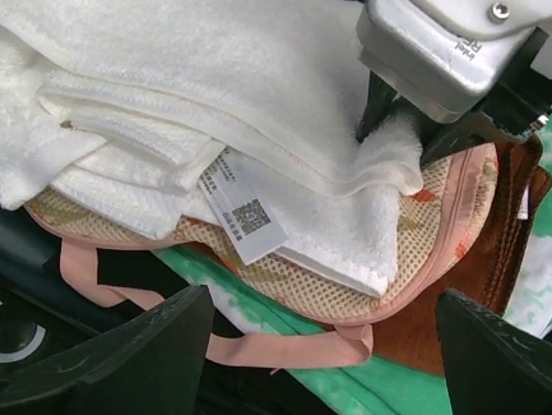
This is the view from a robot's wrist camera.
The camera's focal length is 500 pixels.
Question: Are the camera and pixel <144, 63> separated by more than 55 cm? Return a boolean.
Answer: false

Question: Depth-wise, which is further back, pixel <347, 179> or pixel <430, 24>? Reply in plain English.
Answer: Pixel <347, 179>.

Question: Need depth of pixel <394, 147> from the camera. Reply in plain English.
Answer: It's 26.3 cm away.

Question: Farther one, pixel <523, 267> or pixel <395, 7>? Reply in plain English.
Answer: Pixel <523, 267> sits farther back.

